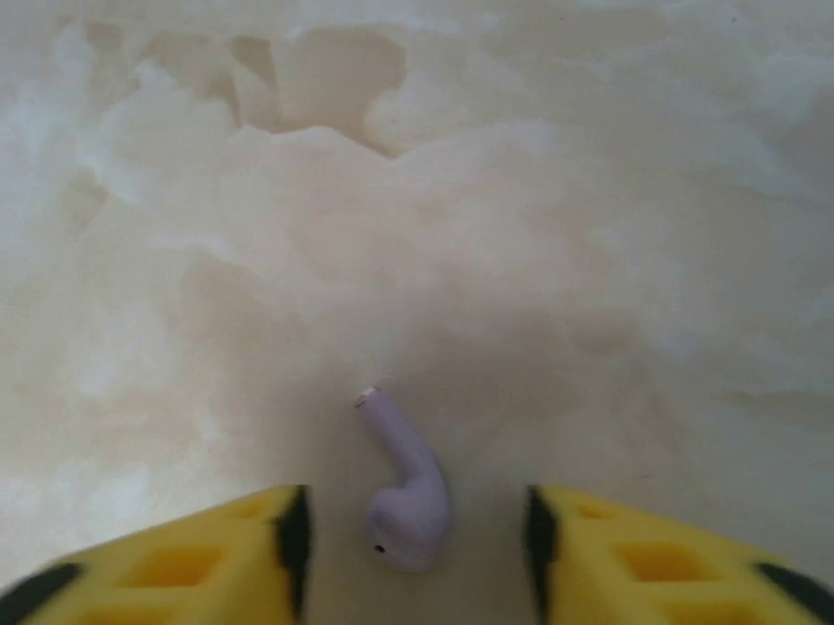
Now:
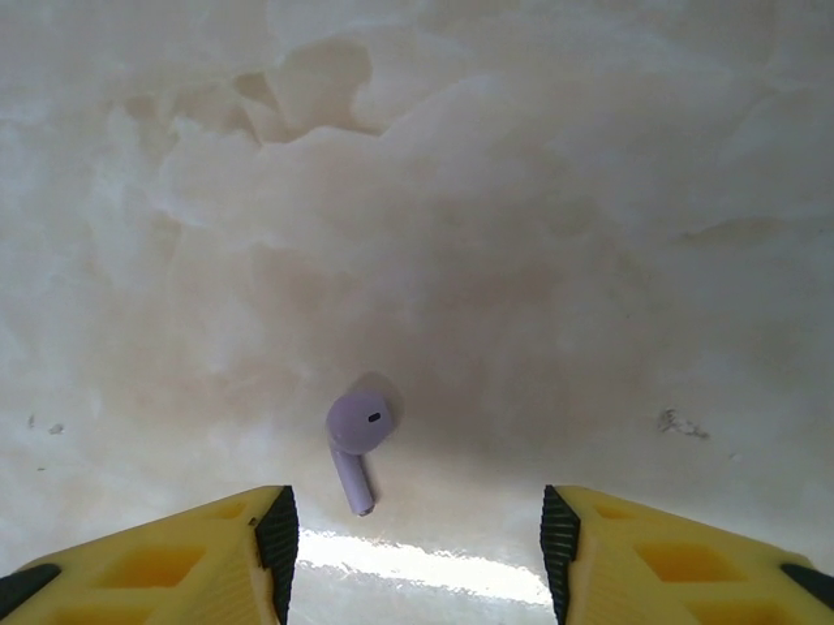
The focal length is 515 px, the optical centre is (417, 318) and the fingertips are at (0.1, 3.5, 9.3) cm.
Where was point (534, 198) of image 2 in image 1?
[567, 293]
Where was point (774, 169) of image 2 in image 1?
out of view
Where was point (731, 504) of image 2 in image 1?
out of view
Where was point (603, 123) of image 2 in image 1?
[674, 225]
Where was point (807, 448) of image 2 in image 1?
out of view
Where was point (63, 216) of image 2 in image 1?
out of view
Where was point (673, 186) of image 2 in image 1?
[738, 328]
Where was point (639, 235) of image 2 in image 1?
[683, 376]
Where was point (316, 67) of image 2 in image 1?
[336, 54]
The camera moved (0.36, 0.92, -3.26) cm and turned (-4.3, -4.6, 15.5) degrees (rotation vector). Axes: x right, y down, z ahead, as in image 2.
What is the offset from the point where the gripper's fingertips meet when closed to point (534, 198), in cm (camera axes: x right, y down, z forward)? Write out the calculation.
In image 1: (567, 293)
Lens distortion: small
Without the rotation = (567, 293) rotated by (4.3, 4.6, -15.5) degrees = (596, 207)
Disparity in x = 596 - 534 = 62 px
Pixels from centre = 596 - 417 = 179 px
Depth = (focal length × move right - pixels from centre × move ahead) / disparity = (515 × 0.36 - 179 × (-3.26)) / 62 = (185.4 - (-583.54)) / 62 = 768.94 / 62 = 12.4 cm
Right of the camera = (x - centre x) × depth / focal length = (534 - 417) × 12.4 / 515 = 2.8 cm
Down from the camera = (y - centre y) × depth / focal length = (198 - 318) × 12.4 / 515 = -2.9 cm
From the fingertips = (right, down, depth) - fingertips = (2.8, -2.9, 12.4) - (0.1, 3.5, 9.3) = (2.7, -6.4, 3.1) cm
Is that point where the fingertips would close? no
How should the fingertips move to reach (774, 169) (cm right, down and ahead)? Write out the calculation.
In image 1: out of view, so can't triangulate
Depth ≈ 11.7 cm
Right of the camera = (x - centre x) × depth / focal length = (774 - 417) × 11.7 / 515 = 8.1 cm
Down from the camera = (y - centre y) × depth / focal length = (169 - 318) × 11.7 / 515 = -3.4 cm
From the fingertips = (right, down, depth) - fingertips = (8.1, -3.4, 11.7) - (0.1, 3.5, 9.3) = (8.0, -6.9, 2.4) cm
Is that point where the fingertips would close? no
